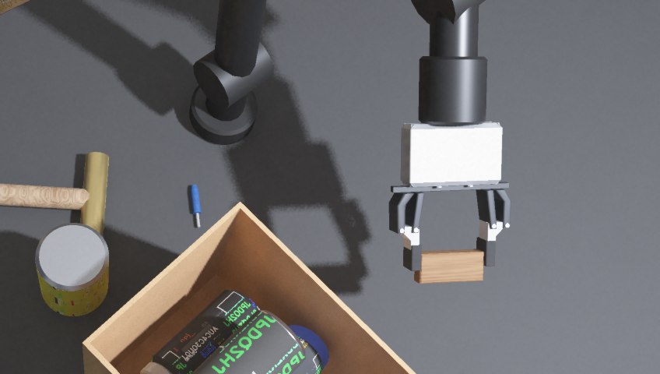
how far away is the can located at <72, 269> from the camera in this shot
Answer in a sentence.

That's 1021 millimeters.

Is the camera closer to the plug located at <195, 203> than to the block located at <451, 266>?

No.

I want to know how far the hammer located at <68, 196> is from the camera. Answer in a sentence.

The camera is 1137 millimeters from the hammer located at <68, 196>.

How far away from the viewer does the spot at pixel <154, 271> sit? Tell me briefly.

Roughly 1151 millimeters from the viewpoint.

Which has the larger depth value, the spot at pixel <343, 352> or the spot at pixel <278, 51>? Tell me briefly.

Farther: the spot at pixel <278, 51>

